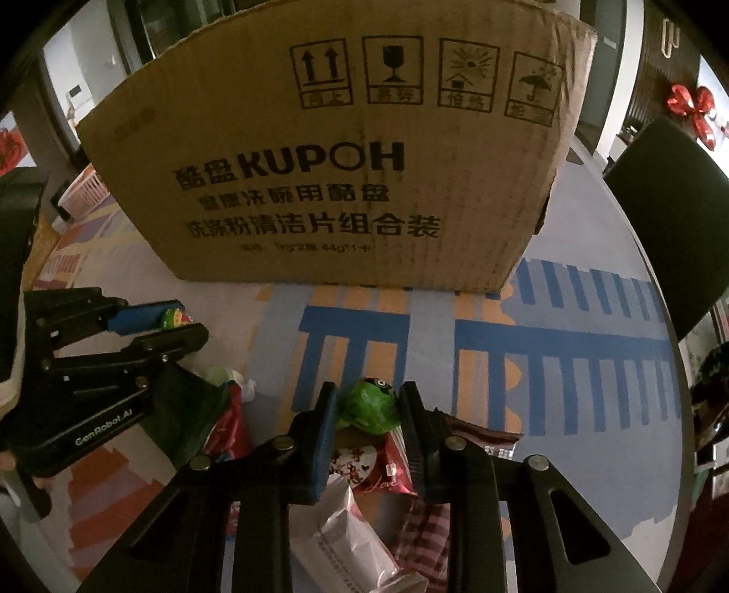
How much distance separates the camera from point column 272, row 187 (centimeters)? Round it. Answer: 10
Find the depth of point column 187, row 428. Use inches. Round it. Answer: 4
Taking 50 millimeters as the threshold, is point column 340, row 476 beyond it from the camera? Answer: Yep.
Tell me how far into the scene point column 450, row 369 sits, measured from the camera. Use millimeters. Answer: 140
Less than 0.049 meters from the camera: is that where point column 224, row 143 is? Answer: Nope.
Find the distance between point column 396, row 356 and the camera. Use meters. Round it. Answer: 0.15
